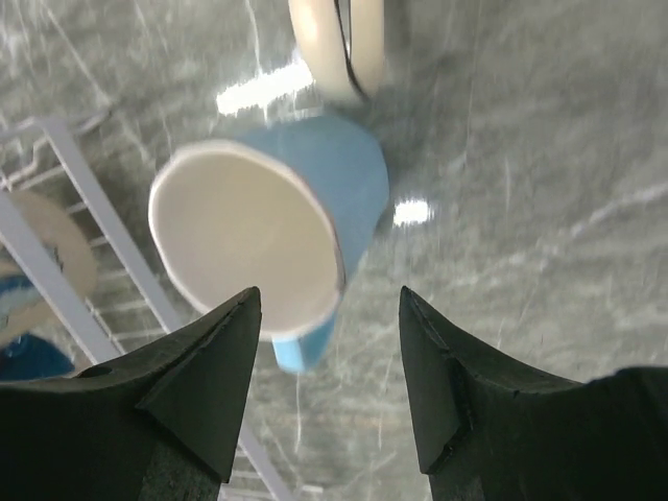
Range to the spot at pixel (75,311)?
Roughly 228 millimetres from the viewpoint.
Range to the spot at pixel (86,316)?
Roughly 232 millimetres from the viewpoint.
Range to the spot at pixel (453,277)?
Roughly 256 millimetres from the viewpoint.
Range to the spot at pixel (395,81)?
Roughly 214 millimetres from the viewpoint.
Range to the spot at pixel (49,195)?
Roughly 304 millimetres from the viewpoint.
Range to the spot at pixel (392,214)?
Roughly 249 millimetres from the viewpoint.
